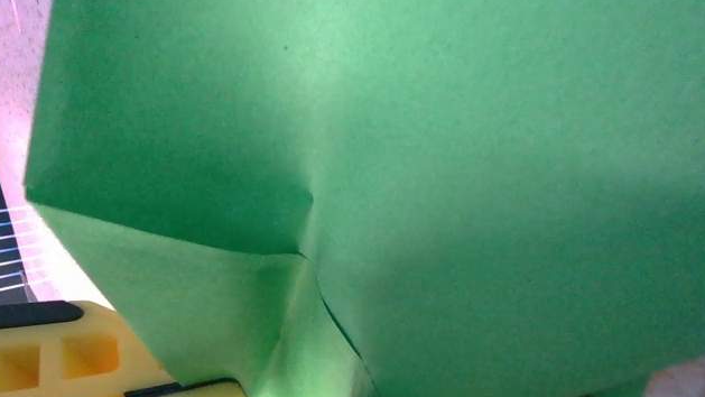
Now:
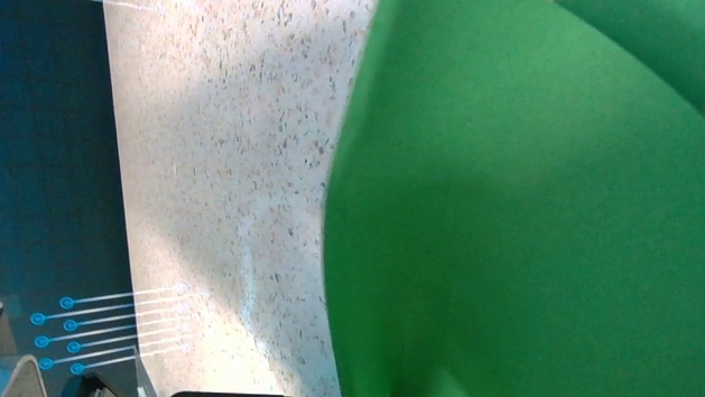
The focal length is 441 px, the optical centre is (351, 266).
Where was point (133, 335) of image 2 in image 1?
[17, 260]
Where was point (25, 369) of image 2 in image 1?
out of view
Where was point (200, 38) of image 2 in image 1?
out of view
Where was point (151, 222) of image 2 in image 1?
[6, 104]
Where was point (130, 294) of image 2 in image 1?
[5, 210]
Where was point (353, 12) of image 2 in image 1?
out of view
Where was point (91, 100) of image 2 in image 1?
out of view
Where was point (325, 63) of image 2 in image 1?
out of view
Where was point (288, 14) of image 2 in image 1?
out of view
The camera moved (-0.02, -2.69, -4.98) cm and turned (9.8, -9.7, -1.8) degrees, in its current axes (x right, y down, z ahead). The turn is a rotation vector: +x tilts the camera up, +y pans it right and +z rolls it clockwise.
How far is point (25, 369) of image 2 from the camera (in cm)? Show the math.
In image 1: out of view, so can't triangulate
Depth ≈ 8.9 cm
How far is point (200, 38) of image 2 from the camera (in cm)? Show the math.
In image 1: out of view, so can't triangulate
Depth ≈ 24.8 cm
